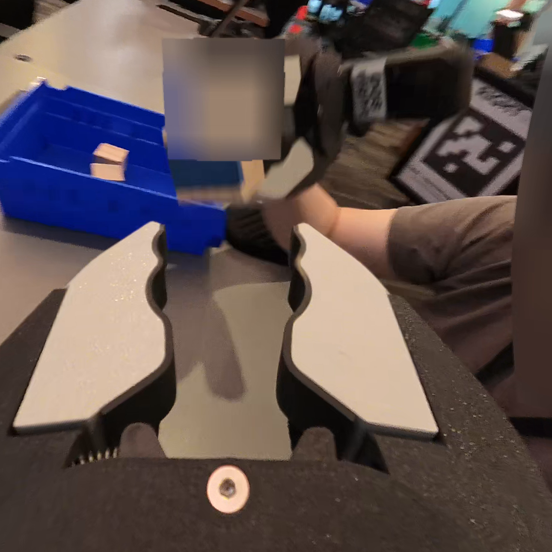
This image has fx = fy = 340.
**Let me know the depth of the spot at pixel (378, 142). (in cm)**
345.3 cm

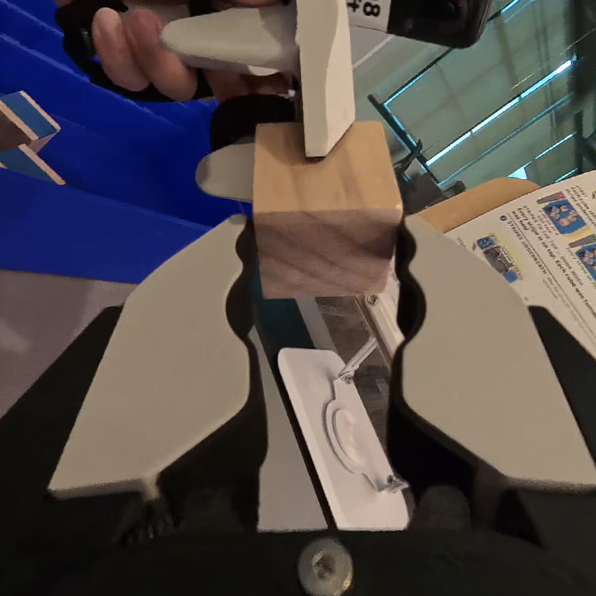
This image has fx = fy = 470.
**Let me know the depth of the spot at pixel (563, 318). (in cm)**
43.2 cm

